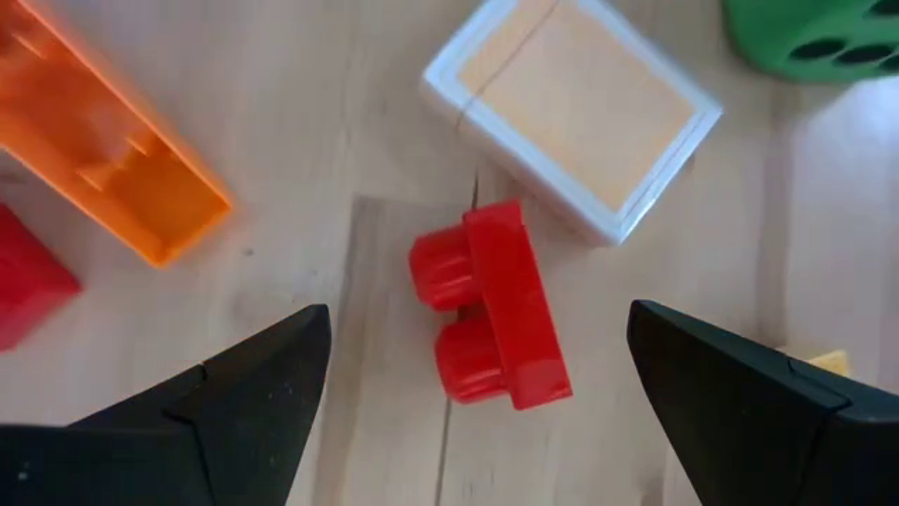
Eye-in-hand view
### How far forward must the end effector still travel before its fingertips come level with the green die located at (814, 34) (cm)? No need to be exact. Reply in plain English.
Along the gripper's pointing direction, the green die located at (814, 34) lies ahead of the fingertips by 8 centimeters.

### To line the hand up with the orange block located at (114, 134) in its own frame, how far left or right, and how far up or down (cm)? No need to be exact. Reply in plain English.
To center the orange block located at (114, 134) on the tool axis, the gripper moves 11 centimeters left and 4 centimeters up.

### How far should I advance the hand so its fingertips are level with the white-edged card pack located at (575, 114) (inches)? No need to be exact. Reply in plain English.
The along-axis distance from the fingertips to the white-edged card pack located at (575, 114) works out to 3 inches.

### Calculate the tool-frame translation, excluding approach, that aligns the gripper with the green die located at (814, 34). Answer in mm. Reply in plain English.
The in-plane displacement from the gripper axis to the green die located at (814, 34) amounts to 115 millimeters right and 70 millimeters up.

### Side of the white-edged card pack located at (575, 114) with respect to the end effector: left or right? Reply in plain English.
With respect to the fingers, the white-edged card pack located at (575, 114) is located on the right.

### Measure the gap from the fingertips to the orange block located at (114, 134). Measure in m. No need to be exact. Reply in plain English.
The separation between the fingertips and the orange block located at (114, 134) measures 0.12 meters.

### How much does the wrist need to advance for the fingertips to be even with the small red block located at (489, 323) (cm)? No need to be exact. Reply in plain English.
To be level with the small red block located at (489, 323), the gripper must still advance 3 centimeters.

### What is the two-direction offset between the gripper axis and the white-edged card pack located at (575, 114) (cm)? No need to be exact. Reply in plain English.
In the gripper frame, pointing the fingers straight at the white-edged card pack located at (575, 114) calls for a shift of 3 centimeters right and 4 centimeters up.

